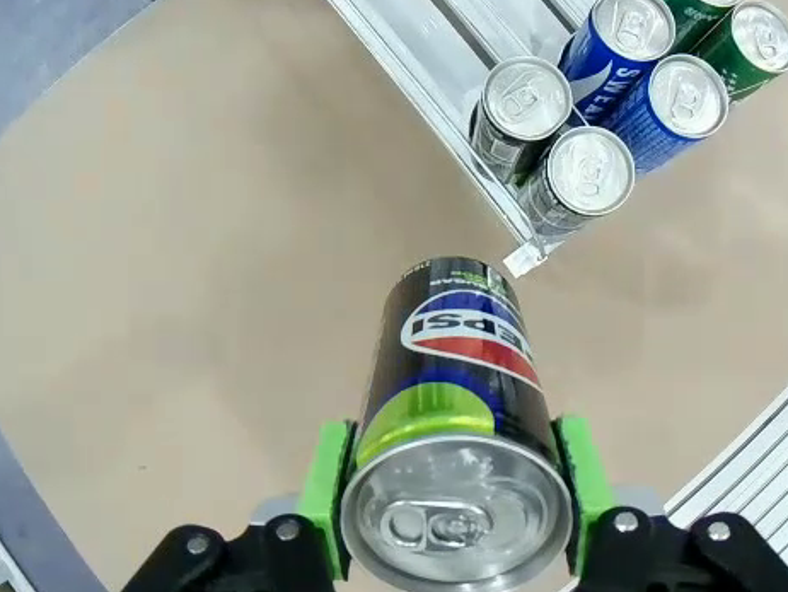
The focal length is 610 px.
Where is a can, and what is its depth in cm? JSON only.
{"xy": [457, 505], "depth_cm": 11.7}
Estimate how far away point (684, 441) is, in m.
0.457
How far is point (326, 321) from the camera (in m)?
0.446
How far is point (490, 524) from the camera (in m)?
0.118
